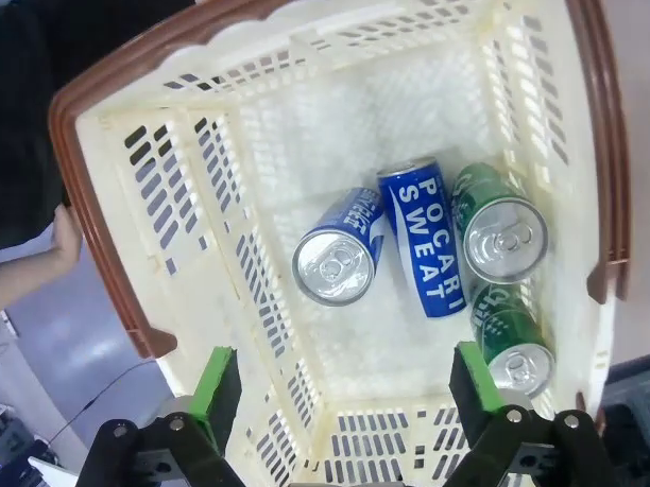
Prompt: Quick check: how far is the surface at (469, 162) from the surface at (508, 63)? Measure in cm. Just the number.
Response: 11.1

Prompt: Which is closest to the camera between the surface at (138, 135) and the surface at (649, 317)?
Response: surface at (138, 135)

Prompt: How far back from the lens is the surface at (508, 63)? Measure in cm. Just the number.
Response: 21.2

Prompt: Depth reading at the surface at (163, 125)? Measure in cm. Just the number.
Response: 24.6

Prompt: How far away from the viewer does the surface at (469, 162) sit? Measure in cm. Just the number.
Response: 31.3

